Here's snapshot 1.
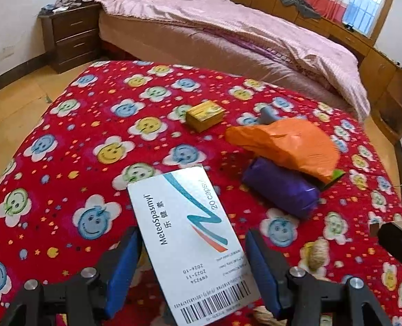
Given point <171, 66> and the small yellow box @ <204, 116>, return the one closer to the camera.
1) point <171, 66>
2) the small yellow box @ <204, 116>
2
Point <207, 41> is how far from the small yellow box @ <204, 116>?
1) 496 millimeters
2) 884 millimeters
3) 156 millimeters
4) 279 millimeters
2
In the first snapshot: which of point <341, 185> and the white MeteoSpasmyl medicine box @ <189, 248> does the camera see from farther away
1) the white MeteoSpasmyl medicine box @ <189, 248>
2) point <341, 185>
2
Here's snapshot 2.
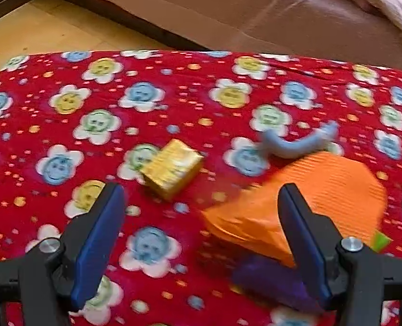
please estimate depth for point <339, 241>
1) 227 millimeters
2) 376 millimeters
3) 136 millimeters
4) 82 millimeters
4
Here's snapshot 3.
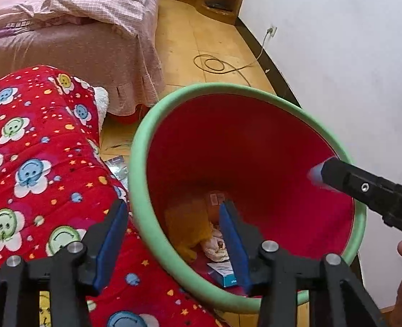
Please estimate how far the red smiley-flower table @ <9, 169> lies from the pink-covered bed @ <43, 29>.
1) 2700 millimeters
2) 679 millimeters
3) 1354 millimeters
2
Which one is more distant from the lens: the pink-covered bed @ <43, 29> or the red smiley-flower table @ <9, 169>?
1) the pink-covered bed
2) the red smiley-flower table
1
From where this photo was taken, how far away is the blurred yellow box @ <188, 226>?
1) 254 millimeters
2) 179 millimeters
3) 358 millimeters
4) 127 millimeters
3
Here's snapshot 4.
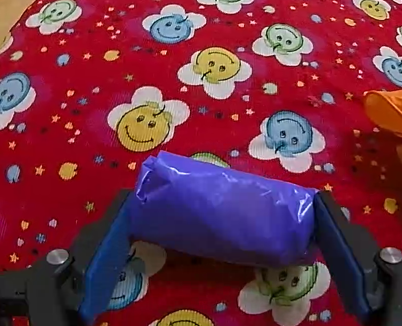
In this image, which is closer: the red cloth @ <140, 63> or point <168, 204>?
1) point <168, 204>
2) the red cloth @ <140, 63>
1
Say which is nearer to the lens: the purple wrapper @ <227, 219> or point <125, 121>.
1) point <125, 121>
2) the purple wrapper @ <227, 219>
2
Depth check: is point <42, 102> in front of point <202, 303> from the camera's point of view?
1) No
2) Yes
1
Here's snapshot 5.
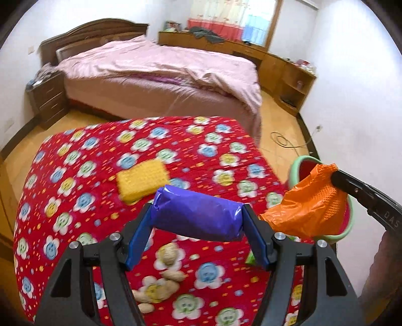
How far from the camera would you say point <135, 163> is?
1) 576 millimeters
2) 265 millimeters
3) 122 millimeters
2
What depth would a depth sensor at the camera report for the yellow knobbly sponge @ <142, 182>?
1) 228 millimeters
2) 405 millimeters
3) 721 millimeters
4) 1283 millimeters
1
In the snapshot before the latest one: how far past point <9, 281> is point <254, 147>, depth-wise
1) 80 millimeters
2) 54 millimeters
1
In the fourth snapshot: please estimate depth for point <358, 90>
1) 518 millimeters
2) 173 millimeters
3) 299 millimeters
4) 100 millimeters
2
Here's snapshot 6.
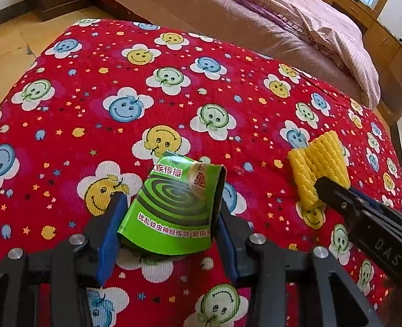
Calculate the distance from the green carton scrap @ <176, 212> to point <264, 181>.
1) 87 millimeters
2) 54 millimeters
1
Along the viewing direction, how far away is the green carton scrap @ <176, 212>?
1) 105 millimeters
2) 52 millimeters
1
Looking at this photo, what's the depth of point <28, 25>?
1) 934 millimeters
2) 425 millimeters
1
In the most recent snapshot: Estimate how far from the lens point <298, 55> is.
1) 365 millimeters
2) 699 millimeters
2
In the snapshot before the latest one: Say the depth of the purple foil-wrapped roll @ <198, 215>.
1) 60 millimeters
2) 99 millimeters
2
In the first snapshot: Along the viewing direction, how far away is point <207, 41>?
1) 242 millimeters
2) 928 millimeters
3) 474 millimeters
2
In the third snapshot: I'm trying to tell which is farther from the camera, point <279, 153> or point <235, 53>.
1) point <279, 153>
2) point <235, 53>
2
